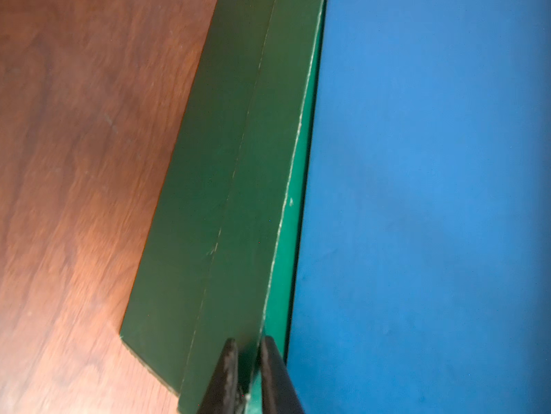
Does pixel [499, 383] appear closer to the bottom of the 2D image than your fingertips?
yes
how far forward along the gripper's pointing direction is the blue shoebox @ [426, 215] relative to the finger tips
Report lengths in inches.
0.7 inches
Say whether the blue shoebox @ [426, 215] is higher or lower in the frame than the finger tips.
higher
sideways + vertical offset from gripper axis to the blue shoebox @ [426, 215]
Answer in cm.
6.9 centimeters to the right, 4.6 centimeters up
